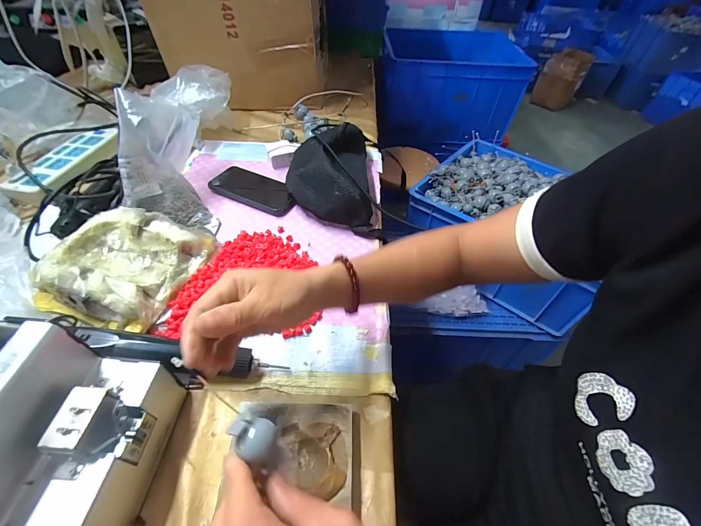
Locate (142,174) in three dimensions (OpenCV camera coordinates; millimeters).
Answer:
(-329, -140, 495)

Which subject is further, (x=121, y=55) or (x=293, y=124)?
(x=121, y=55)

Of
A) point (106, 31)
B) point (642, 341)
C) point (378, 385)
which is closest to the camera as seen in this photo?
point (642, 341)

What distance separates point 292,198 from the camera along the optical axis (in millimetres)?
564

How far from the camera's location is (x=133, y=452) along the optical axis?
26.3 centimetres

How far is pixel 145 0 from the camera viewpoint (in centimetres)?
80.3

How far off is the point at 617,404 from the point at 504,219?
182 millimetres

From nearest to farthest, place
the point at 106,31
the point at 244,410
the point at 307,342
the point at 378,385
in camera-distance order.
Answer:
the point at 244,410 < the point at 378,385 < the point at 307,342 < the point at 106,31

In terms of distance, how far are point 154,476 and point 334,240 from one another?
36.2 centimetres

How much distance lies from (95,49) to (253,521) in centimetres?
143.3

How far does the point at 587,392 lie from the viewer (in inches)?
8.42

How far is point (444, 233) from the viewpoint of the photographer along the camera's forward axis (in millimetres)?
356

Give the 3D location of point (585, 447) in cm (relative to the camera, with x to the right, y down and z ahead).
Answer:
(16.0, 12.5, 21.3)

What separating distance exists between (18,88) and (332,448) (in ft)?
3.510

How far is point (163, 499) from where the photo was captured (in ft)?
0.943

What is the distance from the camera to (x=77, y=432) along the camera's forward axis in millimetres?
234

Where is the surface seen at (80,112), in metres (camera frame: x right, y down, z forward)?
(-0.655, -0.366, 0.760)

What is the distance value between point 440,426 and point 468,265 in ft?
0.711

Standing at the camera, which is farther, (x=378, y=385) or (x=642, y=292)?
(x=378, y=385)

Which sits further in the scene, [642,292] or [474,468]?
[474,468]

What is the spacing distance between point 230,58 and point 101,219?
2.153ft

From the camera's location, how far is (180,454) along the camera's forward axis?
12.09 inches

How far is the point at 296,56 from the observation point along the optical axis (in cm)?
82.1
